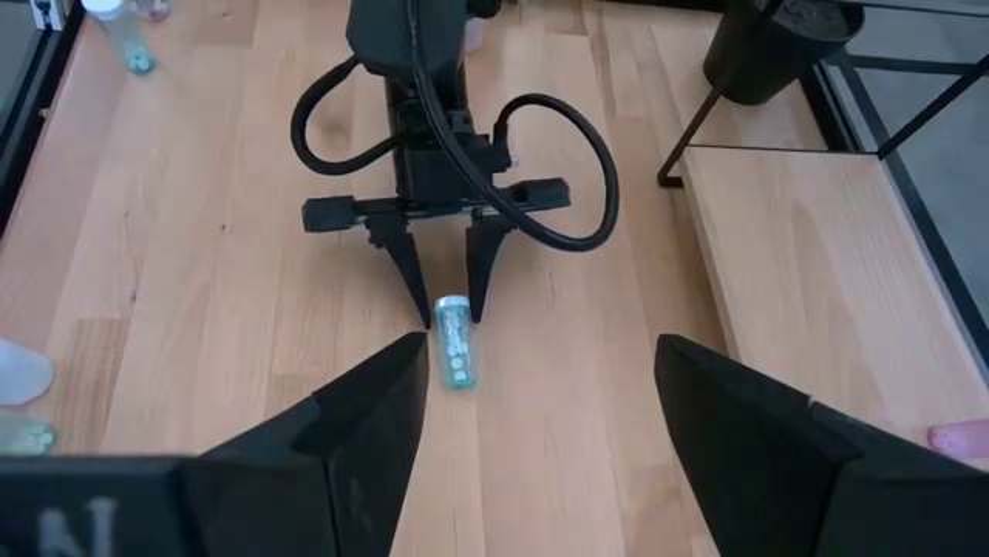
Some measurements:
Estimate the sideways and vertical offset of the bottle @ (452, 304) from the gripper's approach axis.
left by 4.0 centimeters, down by 8.9 centimeters
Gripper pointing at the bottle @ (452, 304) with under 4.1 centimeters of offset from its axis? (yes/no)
no
